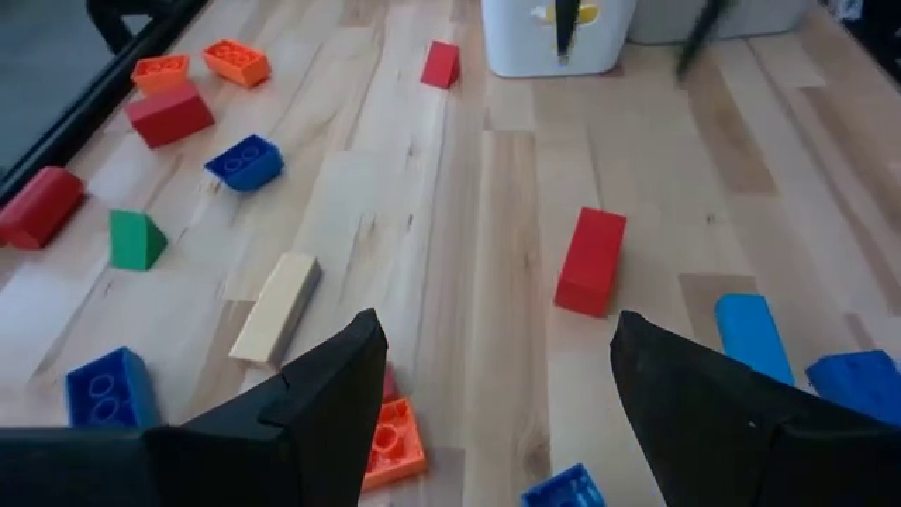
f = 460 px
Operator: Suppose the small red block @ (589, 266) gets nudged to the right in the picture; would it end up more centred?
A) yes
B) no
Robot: B
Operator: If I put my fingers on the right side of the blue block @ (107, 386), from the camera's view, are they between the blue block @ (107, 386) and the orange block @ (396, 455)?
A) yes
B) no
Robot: A
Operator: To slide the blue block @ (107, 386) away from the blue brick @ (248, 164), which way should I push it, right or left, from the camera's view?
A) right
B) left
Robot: B
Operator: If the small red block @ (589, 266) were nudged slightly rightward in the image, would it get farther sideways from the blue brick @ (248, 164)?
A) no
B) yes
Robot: B
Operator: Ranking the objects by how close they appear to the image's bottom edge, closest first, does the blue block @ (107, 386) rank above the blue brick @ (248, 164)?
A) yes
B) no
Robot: A
